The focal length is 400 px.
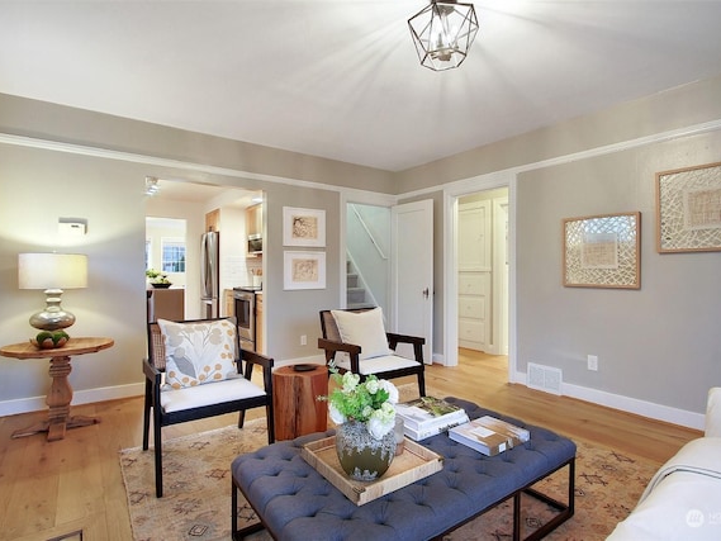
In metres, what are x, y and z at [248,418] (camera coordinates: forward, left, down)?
(3.12, 0.86, 1.15)

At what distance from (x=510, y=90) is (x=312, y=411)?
8.95ft

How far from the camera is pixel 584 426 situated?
2887 mm

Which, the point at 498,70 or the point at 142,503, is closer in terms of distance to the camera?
the point at 142,503

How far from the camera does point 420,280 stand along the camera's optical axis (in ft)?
16.3

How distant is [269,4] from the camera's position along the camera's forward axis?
206cm

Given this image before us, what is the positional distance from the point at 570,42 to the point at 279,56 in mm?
1788

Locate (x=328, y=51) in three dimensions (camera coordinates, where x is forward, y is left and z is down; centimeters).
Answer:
(249, 19, -137)

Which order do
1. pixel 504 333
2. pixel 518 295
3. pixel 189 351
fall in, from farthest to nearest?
pixel 504 333 → pixel 518 295 → pixel 189 351

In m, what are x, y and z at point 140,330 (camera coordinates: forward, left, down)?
(3.71, 2.02, 0.55)

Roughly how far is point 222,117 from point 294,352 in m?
2.58

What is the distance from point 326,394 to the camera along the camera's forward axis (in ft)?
9.31

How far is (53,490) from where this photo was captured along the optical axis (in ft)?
6.97

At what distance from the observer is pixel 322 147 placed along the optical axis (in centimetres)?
443

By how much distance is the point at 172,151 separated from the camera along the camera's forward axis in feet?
12.7

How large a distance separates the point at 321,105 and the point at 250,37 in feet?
3.32

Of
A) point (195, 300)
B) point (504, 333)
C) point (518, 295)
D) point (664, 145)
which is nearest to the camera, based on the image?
point (664, 145)

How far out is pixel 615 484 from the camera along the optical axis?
2.08m

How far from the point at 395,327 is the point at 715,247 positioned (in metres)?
3.44

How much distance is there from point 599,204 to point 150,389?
12.0 ft

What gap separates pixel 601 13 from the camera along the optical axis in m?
2.08

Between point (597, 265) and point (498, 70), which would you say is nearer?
point (498, 70)

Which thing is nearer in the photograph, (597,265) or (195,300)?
(597,265)
